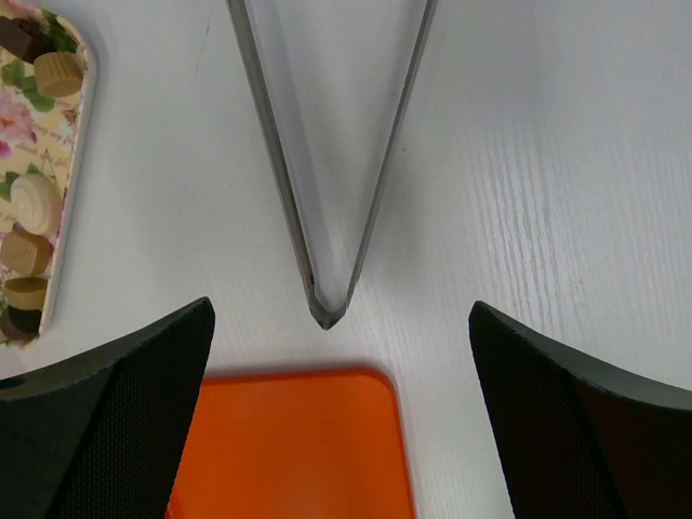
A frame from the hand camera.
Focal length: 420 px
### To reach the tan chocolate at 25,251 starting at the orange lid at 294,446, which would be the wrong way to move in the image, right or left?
right

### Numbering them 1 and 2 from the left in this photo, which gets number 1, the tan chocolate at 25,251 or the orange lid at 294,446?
the tan chocolate

